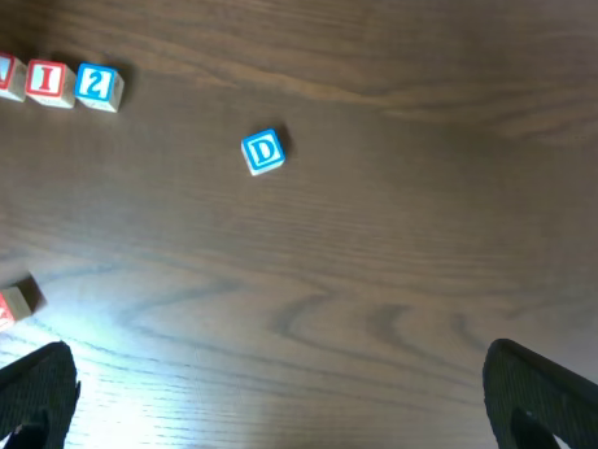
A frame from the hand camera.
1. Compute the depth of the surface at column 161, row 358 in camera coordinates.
~373 mm.
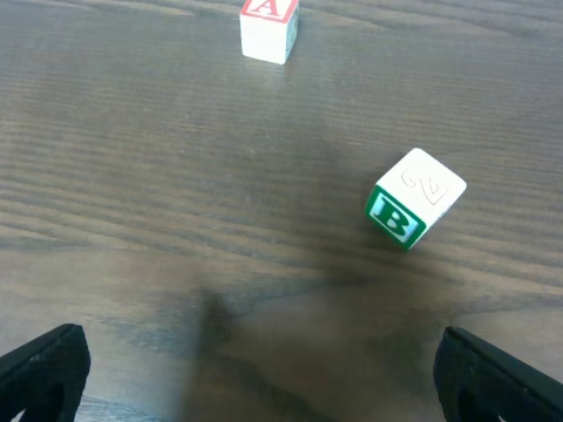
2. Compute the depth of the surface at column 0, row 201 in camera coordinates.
~197 mm.
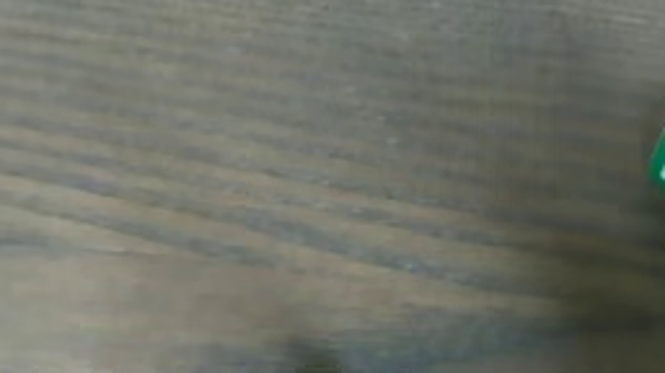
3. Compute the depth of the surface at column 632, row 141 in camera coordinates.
~198 mm.
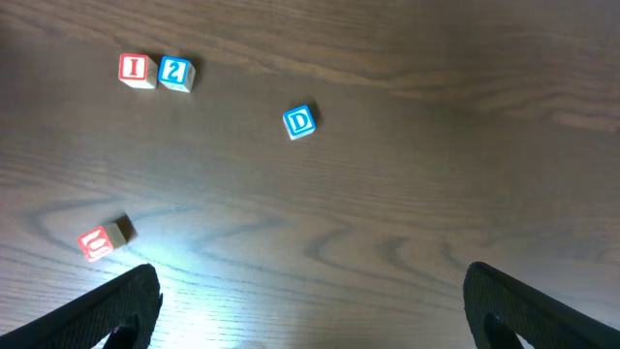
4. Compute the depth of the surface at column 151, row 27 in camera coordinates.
~383 mm.
